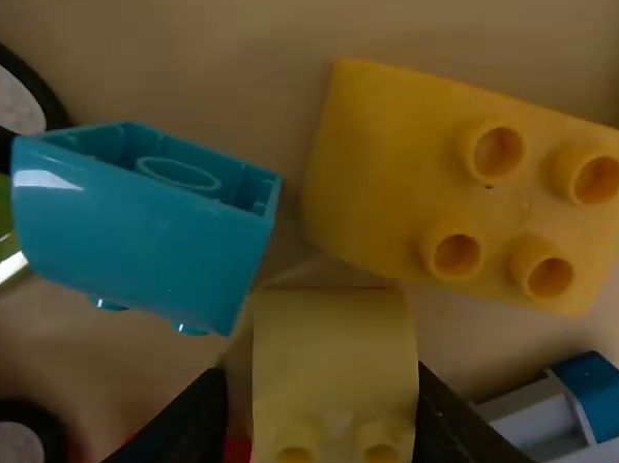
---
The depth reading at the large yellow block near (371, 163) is 6.6 cm.
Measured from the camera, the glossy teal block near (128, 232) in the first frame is 4.8 cm away.
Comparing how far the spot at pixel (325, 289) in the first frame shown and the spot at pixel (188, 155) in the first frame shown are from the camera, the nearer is the spot at pixel (188, 155) in the first frame shown.
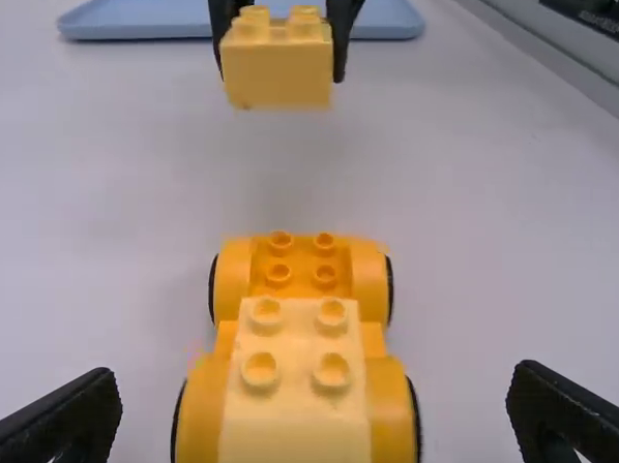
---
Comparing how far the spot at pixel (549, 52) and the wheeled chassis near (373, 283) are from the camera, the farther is the spot at pixel (549, 52).
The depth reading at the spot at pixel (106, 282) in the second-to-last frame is 5.1 cm.
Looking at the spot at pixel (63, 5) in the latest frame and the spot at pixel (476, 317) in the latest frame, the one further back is the spot at pixel (63, 5) in the latest frame.
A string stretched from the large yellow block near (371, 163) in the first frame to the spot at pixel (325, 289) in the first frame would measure 3.4 cm.
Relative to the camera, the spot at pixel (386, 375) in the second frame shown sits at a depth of 9.8 cm.
